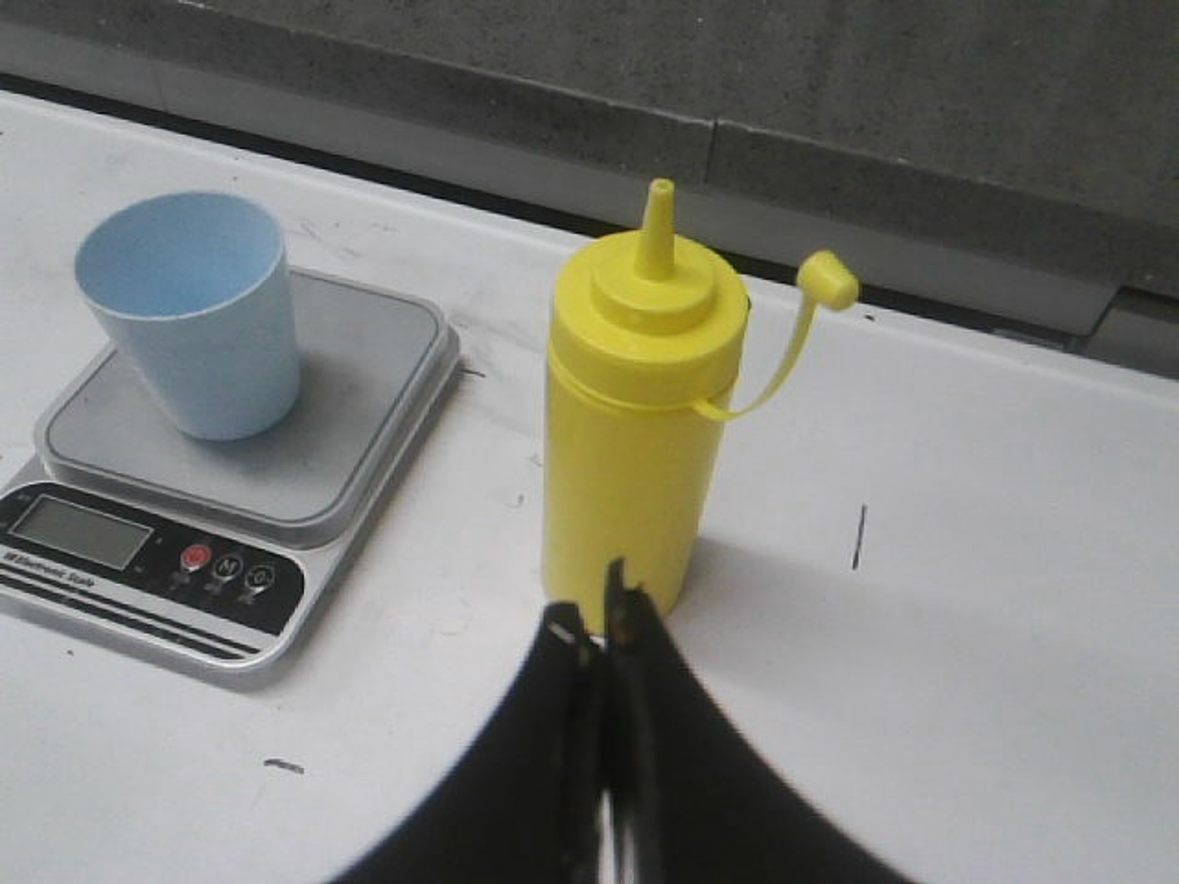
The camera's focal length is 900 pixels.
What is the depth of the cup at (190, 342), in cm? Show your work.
Actual size ≈ 9.8 cm
Endpoints: (171, 194), (203, 439)
Size in pixels = √((203 - 171)² + (439 - 194)²) = 247 px
Distance from the camera = focal length · actual size / size in pixels = 900 · 9.8 / 247 = 35.7 cm
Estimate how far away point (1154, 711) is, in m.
0.369
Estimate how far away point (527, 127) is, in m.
0.508
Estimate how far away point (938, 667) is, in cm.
37.7
